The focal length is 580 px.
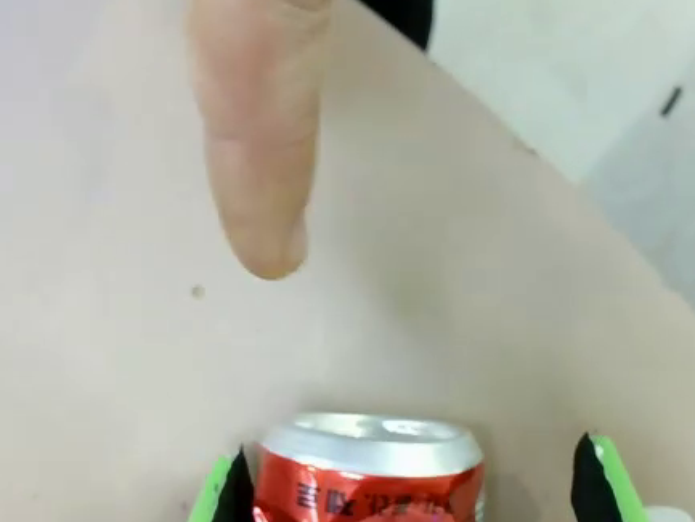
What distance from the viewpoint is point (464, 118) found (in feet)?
0.552

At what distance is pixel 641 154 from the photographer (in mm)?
1035

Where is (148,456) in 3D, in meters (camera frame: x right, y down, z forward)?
(-0.059, 0.056, 0.159)

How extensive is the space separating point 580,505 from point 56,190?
0.174m

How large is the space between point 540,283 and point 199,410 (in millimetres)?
103

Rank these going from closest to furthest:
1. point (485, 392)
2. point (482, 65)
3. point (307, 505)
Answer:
point (307, 505) → point (485, 392) → point (482, 65)

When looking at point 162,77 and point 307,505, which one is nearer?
point 307,505

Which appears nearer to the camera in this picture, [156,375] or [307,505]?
[307,505]

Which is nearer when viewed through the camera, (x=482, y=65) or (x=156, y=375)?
(x=156, y=375)

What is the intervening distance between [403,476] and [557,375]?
2.76 inches

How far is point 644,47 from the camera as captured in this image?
1063mm

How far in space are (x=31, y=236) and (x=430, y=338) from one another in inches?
5.03

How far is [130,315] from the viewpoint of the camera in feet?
0.540

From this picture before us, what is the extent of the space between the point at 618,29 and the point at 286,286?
3.870 feet

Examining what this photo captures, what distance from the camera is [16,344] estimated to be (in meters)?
0.165

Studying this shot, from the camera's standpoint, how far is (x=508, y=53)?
42.17 inches

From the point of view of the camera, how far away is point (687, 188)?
1.022m

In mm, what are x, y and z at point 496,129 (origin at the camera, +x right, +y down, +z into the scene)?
(43, -39, 167)

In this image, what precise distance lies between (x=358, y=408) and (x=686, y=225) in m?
1.081

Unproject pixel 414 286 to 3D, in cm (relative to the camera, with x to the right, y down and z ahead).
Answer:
(1.9, 0.7, 16.2)

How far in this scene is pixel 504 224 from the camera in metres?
0.164

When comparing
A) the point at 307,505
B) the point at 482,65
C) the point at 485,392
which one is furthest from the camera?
the point at 482,65

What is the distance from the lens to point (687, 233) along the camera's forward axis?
3.316 feet
